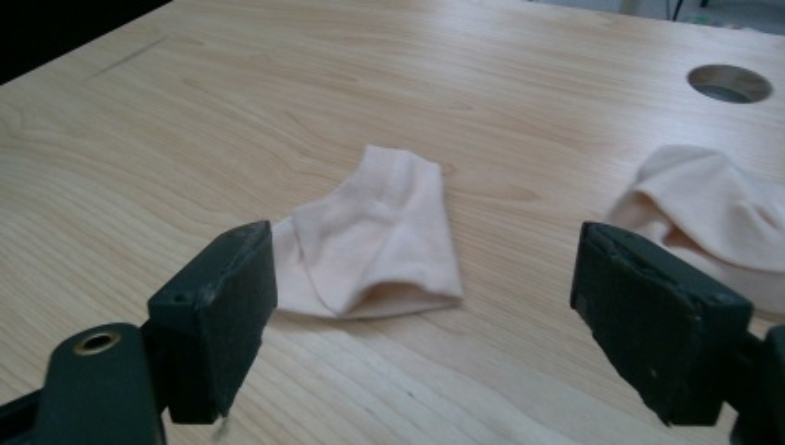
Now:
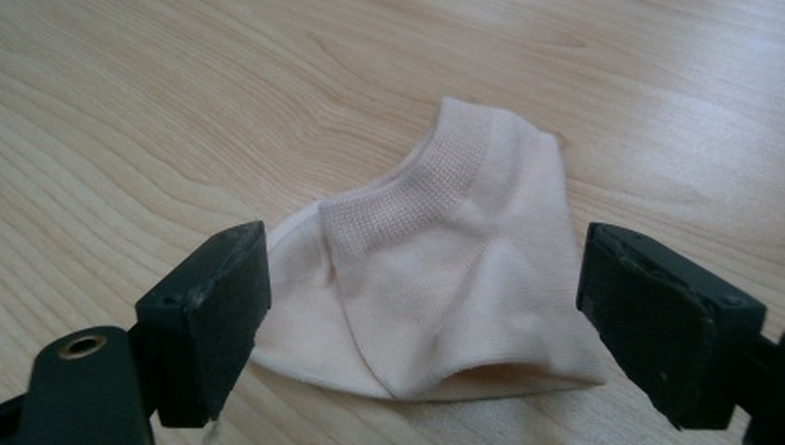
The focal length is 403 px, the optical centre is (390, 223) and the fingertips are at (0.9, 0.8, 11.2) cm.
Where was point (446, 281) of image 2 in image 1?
[369, 251]
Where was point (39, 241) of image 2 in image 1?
[107, 254]
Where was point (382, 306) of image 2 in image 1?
[331, 270]
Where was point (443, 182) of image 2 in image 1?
[365, 193]
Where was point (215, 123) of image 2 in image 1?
[223, 173]
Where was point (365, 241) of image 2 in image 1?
[320, 231]
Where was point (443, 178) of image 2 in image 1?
[365, 191]
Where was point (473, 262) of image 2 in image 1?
[384, 238]
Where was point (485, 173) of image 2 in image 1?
[392, 187]
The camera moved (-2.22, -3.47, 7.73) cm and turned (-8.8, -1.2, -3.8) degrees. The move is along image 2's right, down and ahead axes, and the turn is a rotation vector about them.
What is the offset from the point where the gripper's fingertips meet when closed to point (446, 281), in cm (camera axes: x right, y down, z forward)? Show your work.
Match in image 1: (369, 251)
Lens distortion: small
With the camera's turn undone = (369, 251) rotated by (8.8, 1.2, 3.8) degrees = (378, 188)
Parallax in y = 188 - 281 = -93 px
Pixels from centre = 188 - 223 = -35 px
Depth = (focal length · move down - pixels from centre · move ahead) / parallax = (403 · (-3.47) - (-35) · 7.73) / (-93) = (-1398.41 - (-270.55)) / (-93) = -1127.86 / (-93) = 12.1 cm
Right of the camera = (x - centre x) · depth / focal length = (446 - 390) · 12.1 / 403 = 1.7 cm
Down from the camera = (y - centre y) · depth / focal length = (281 - 223) · 12.1 / 403 = 1.7 cm
Offset = (right, down, depth) - fingertips = (1.7, 1.7, 12.1) - (0.9, 0.8, 11.2) = (0.8, 0.9, 0.9) cm
Between the fingers? maybe
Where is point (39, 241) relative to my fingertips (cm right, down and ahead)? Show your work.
Match in image 1: (107, 254)
Lens distortion: small
With the camera's turn undone = (107, 254) rotated by (8.8, 1.2, 3.8) degrees = (119, 174)
Parallax in x = 119 - 39 = 80 px
Pixels from centre = 119 - 390 = -271 px
Depth = (focal length · move right - pixels from centre · move ahead) / parallax = (403 · (-2.22) - (-271) · 7.73) / 80 = (-894.66 - (-2094.83)) / 80 = 1200.17 / 80 = 15.0 cm
Right of the camera = (x - centre x) · depth / focal length = (39 - 390) · 15.0 / 403 = -13.1 cm
Down from the camera = (y - centre y) · depth / focal length = (241 - 223) · 15.0 / 403 = 0.7 cm
Offset = (right, down, depth) - fingertips = (-13.1, 0.7, 15.0) - (0.9, 0.8, 11.2) = (-14.0, -0.1, 3.8) cm
Between the fingers? no
